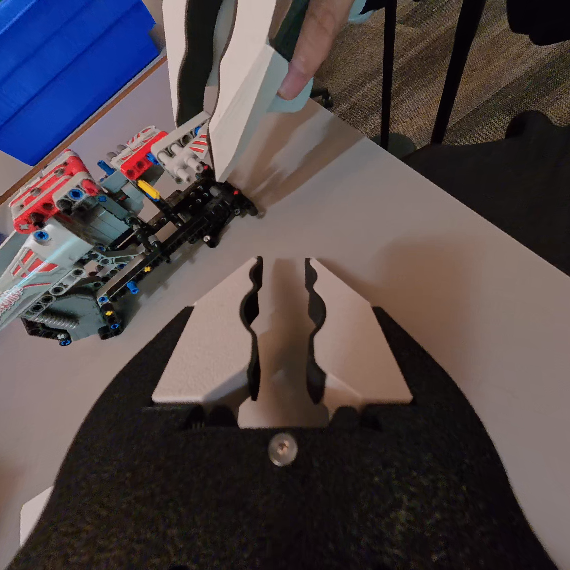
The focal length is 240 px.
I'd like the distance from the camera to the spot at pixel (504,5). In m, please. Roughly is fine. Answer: 1.10 meters.
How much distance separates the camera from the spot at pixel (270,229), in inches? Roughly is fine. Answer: 7 inches.
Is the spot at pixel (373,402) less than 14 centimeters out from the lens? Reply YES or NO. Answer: YES.
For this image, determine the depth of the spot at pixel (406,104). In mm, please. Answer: 1093 millimeters.
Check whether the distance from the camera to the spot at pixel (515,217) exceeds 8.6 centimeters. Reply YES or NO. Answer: YES.
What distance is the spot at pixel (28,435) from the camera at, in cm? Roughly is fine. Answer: 20 centimeters.
